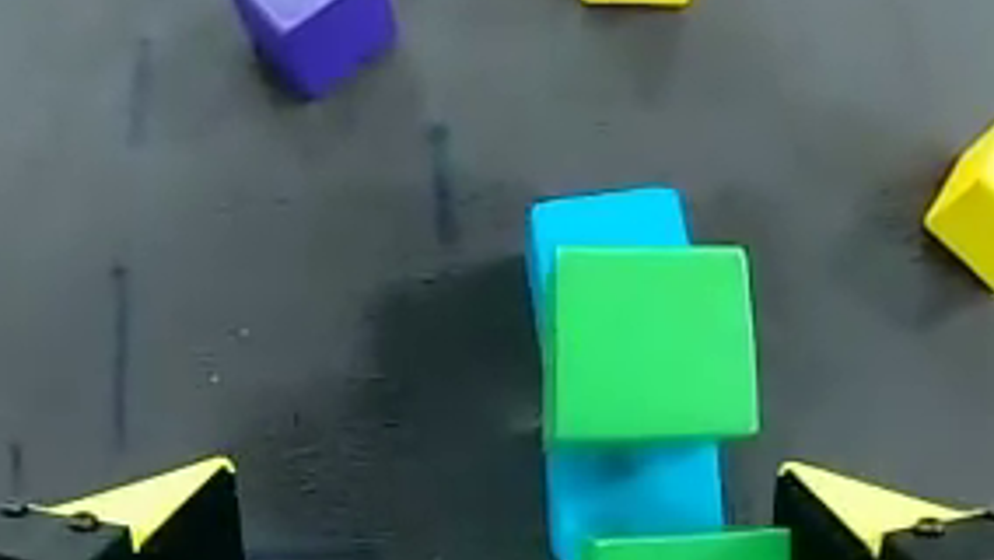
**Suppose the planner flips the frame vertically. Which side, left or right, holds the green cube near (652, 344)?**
right

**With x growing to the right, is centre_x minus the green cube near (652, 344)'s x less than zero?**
yes

